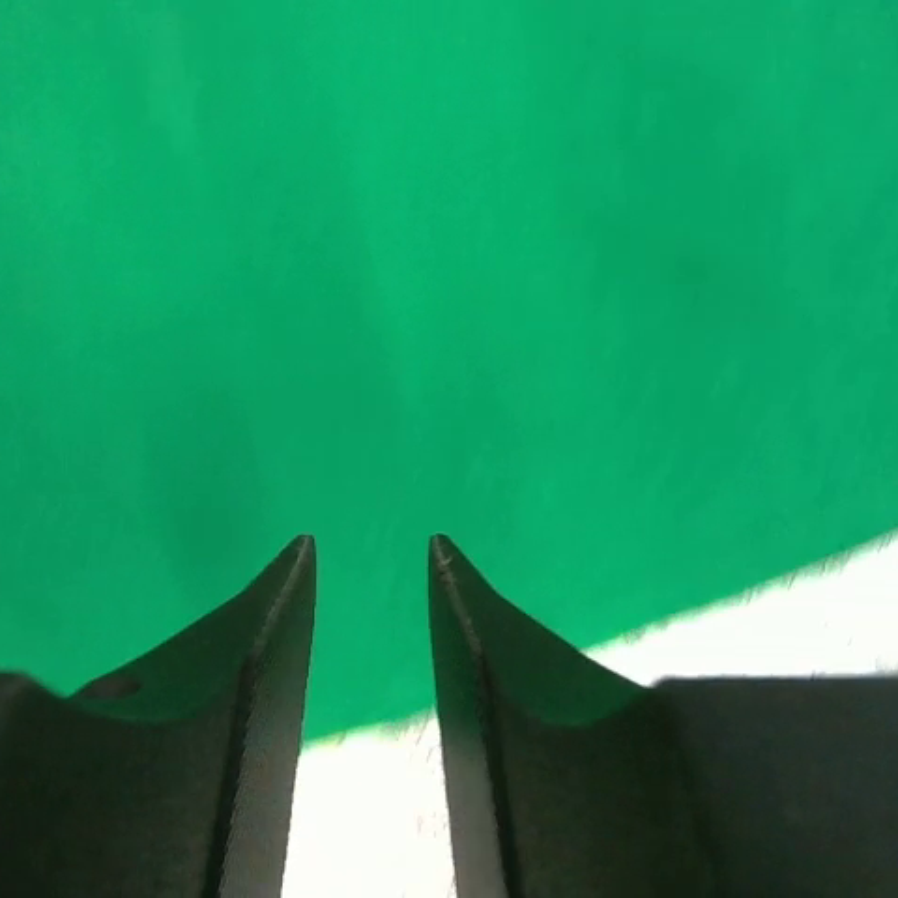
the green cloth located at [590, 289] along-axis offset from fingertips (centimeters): 11.5
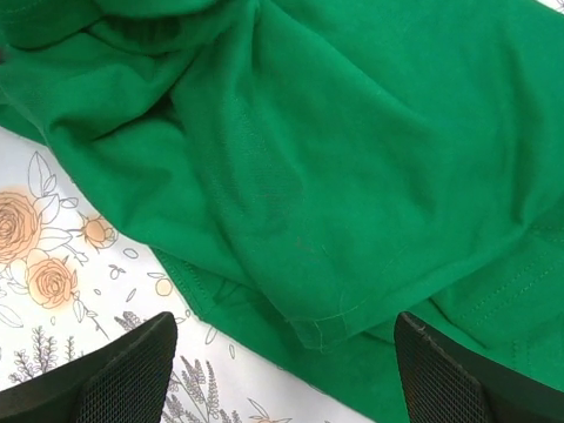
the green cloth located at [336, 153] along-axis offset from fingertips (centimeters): 9.0
